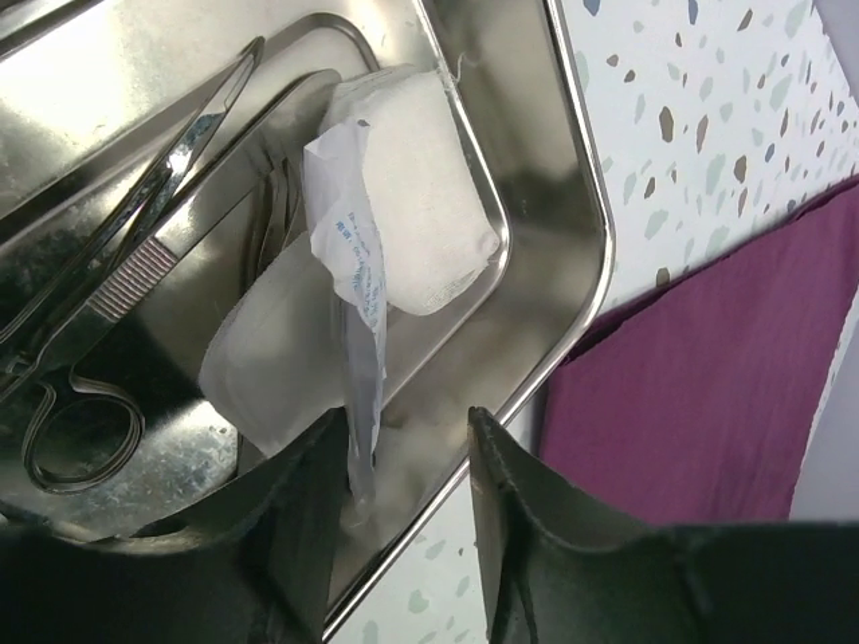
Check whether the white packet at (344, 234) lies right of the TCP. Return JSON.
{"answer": false}
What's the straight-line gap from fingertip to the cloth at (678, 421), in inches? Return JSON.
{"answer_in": 12.3}
